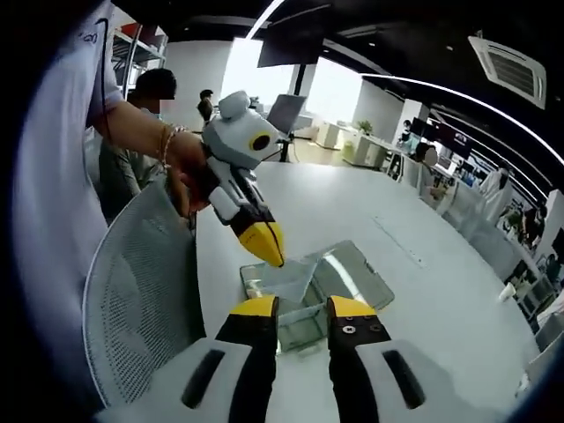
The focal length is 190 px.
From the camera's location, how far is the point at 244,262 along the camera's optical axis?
37.1 centimetres

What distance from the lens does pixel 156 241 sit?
9.96 inches

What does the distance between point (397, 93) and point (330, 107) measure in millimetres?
2598

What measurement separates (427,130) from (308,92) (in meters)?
3.107

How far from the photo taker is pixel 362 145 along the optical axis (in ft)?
12.785

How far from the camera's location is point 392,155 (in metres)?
3.813

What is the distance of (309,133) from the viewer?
485.2cm

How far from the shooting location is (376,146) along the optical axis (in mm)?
3941

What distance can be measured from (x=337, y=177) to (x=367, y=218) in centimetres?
33.8

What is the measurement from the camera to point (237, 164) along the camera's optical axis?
20.5cm

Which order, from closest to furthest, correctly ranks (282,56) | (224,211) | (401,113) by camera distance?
1. (224,211)
2. (282,56)
3. (401,113)

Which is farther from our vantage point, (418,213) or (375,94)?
(375,94)

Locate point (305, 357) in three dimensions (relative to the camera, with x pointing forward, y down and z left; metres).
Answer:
(0.231, 0.225, -0.015)

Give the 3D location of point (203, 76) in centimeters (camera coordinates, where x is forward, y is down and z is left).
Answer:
(299.5, -321.6, 214.7)

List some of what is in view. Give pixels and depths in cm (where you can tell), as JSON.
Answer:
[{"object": "divider", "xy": [286, 280], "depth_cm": 18.8}, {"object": "fixture", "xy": [304, 304]}]

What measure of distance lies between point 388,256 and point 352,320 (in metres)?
0.474

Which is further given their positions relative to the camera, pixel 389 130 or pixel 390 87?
pixel 389 130

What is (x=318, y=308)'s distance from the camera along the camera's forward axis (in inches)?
10.91
